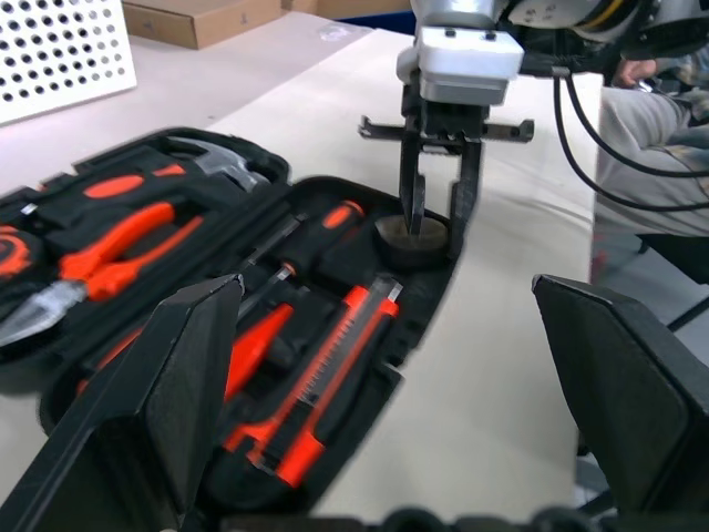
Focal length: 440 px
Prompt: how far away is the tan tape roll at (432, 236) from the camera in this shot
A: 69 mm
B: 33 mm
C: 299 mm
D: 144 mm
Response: C: 299 mm

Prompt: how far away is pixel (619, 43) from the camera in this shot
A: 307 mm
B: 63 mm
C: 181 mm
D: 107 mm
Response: A: 307 mm

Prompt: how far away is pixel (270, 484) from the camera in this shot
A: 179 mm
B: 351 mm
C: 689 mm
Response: A: 179 mm

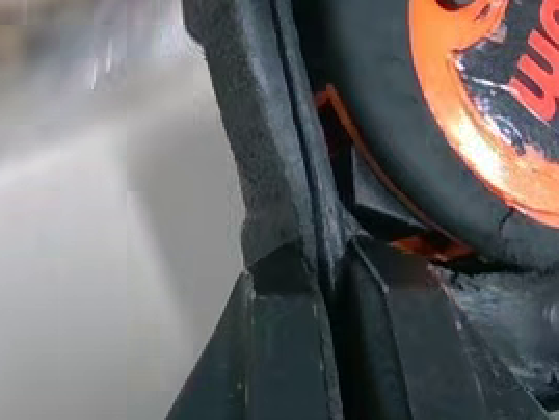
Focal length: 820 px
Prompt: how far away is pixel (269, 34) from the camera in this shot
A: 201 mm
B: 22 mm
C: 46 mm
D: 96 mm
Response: D: 96 mm

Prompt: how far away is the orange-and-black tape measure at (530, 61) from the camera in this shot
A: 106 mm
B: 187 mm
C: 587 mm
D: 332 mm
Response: A: 106 mm

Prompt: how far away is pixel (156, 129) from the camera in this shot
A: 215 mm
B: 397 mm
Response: A: 215 mm

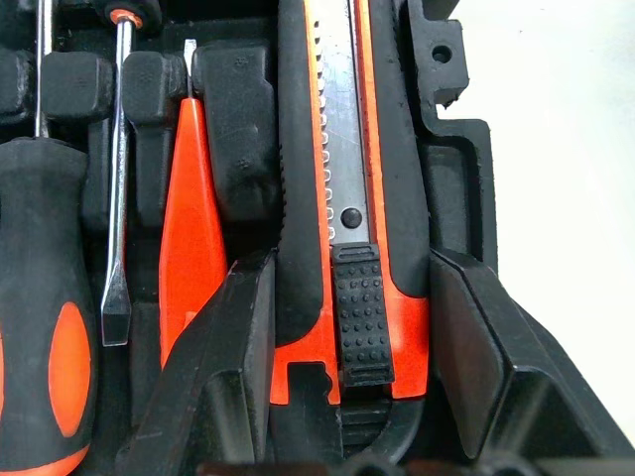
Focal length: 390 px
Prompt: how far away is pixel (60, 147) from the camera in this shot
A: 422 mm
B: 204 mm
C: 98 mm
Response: C: 98 mm

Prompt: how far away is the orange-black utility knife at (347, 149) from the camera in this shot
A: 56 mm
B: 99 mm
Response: B: 99 mm

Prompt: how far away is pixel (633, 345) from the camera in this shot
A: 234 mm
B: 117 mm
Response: B: 117 mm

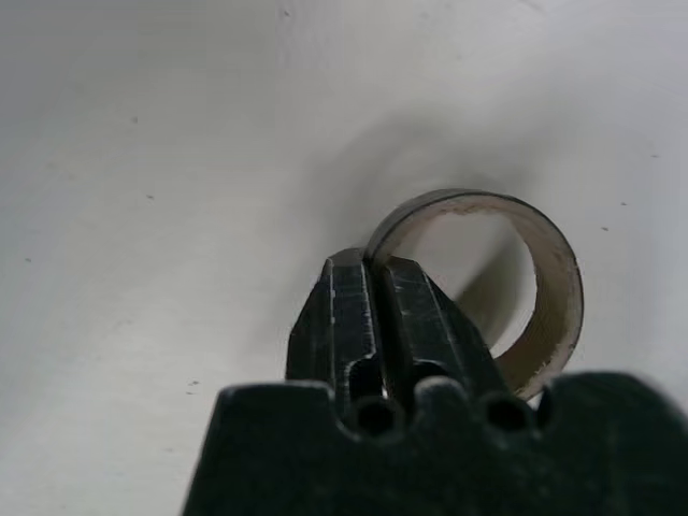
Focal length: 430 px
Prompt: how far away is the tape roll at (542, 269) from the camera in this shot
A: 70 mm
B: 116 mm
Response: B: 116 mm

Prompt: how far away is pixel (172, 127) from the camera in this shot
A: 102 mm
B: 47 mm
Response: A: 102 mm

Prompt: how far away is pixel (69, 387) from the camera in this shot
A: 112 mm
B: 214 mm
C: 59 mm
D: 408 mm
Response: A: 112 mm

